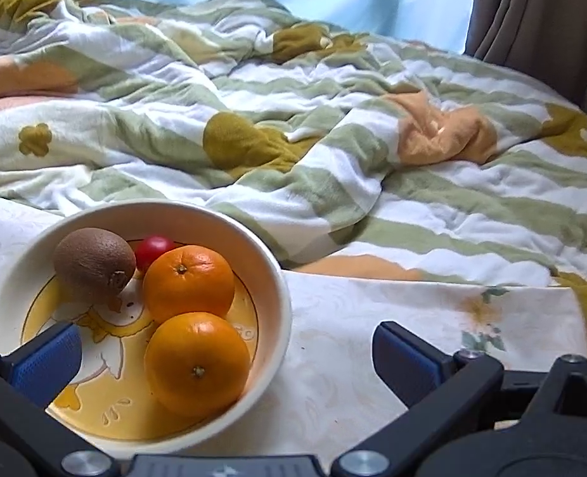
The point at 432,137 appears at a camera distance of 787 mm.
In camera coordinates, the point at 15,80 has a depth of 788 mm.
Seen from the camera, the point at 570,394 lies at a depth of 81 mm.
The depth of the point at 381,303 is 351 mm.
With the point at 349,227 set to zero depth, the point at 281,95 sits at 241 mm.
